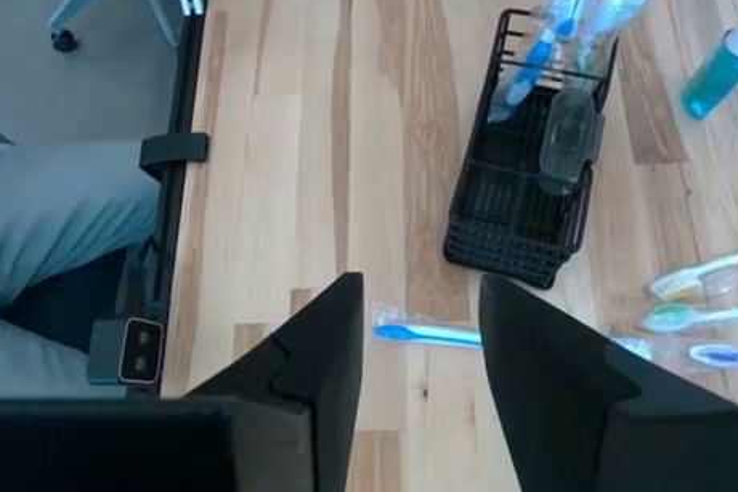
**To blur out the small teal bottle @ [730, 61] for privacy, which half of the image should I blur, right or left?**
Right

**Would shifting the gripper to the left, as the camera sees it, shrink its sideways misalignment with the small teal bottle @ [730, 61]?**
No

